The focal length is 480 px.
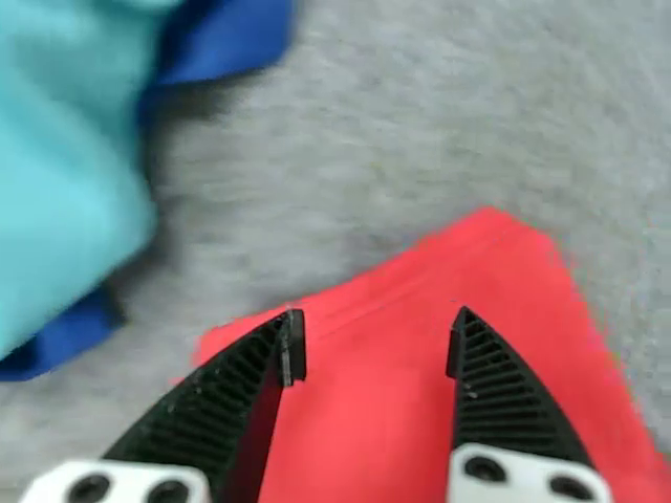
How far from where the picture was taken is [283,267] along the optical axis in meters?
0.202

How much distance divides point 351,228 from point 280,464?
10.4 centimetres

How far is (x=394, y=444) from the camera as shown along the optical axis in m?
0.207

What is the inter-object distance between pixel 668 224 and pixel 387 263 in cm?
13.8

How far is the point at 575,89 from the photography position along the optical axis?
0.218 metres

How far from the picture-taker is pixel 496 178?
214 millimetres

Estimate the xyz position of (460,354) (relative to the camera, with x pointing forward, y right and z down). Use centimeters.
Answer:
(10.8, 3.1, 2.5)

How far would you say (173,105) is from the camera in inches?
7.65

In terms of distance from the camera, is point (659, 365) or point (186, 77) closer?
point (186, 77)

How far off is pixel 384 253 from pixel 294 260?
0.130 ft

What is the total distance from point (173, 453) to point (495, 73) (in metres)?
0.200

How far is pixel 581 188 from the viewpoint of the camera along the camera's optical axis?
220mm

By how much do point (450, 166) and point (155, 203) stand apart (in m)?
0.127

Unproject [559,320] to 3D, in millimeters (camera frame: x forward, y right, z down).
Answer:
(215, 106, 33)

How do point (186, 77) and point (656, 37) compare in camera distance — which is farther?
point (656, 37)

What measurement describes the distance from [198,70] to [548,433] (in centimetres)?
17.1

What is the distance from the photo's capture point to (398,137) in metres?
0.207

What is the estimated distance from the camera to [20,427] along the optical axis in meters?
0.189

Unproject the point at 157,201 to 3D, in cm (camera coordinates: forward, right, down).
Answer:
(19.5, -6.7, -1.8)

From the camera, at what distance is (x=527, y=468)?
0.073 meters
